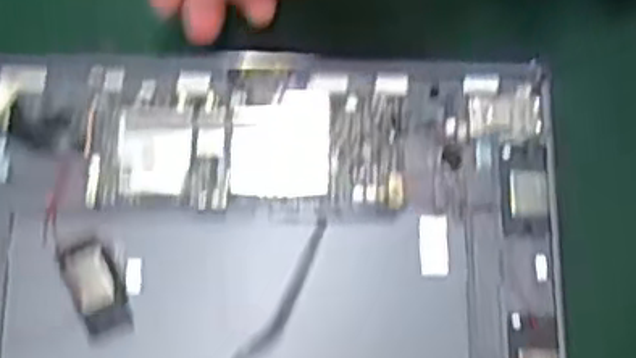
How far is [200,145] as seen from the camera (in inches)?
14.56

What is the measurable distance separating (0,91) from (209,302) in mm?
120

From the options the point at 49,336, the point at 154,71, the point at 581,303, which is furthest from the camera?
the point at 581,303

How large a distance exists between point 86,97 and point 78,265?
0.069m

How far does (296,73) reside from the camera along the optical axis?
0.381 metres

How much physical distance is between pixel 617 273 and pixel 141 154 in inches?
10.64

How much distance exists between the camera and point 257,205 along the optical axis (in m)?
0.362

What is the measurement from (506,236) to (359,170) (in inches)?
2.53

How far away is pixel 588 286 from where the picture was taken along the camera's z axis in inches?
19.55

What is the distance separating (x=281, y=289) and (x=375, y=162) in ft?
0.208

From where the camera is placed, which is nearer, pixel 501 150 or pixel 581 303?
pixel 501 150

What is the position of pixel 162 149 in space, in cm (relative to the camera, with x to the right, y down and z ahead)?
(-6.2, -1.2, 36.9)

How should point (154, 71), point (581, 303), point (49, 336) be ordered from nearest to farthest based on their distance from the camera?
point (49, 336), point (154, 71), point (581, 303)

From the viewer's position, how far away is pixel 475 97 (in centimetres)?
38.1

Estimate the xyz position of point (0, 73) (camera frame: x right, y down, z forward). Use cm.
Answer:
(-12.7, -4.2, 37.7)

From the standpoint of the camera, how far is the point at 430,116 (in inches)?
14.86

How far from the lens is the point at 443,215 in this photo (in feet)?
1.200

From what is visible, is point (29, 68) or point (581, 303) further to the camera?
point (581, 303)

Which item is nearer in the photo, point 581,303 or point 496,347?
point 496,347

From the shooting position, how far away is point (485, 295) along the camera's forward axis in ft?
1.171

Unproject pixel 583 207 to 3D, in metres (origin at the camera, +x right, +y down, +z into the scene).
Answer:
(0.140, 0.015, 0.480)

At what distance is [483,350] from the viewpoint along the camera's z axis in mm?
349

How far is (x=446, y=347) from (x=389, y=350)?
2.2 cm
